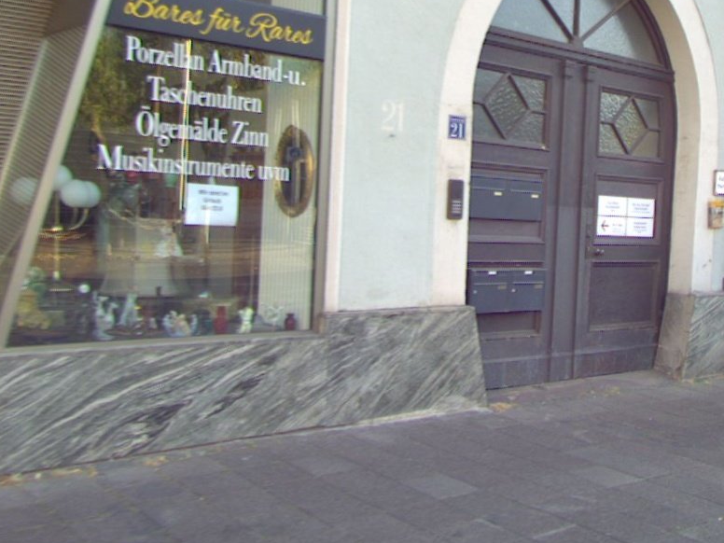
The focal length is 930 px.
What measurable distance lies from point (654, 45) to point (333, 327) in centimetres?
430

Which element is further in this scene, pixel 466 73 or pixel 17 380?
pixel 466 73

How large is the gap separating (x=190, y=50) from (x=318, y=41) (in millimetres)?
782

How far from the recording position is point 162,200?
9133 millimetres

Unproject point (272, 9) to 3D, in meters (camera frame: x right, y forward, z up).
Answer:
(-0.48, 5.13, 1.39)

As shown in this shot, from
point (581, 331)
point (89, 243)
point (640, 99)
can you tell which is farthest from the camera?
point (640, 99)

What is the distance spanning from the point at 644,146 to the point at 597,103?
0.73 m

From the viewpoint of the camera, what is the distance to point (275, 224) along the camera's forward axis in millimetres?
5998

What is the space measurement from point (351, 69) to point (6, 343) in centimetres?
235

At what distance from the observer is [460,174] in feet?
20.0

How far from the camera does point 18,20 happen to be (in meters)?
5.11

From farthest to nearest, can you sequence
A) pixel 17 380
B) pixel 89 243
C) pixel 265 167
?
pixel 89 243
pixel 265 167
pixel 17 380

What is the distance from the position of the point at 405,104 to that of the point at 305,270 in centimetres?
117

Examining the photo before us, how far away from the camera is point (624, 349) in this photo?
754 cm

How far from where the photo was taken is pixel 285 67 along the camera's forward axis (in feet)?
16.8

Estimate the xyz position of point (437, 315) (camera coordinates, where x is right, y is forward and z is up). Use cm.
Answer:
(49, 592, -27)

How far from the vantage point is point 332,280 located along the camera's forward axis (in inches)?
219

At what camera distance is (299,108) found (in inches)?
226

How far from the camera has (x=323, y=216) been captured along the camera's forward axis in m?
5.48

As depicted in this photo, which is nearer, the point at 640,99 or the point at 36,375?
the point at 36,375

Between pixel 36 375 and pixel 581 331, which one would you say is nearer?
pixel 36 375

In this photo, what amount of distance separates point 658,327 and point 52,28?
5.28 meters

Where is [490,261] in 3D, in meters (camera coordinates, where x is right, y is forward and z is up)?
(0.94, 6.64, 0.07)
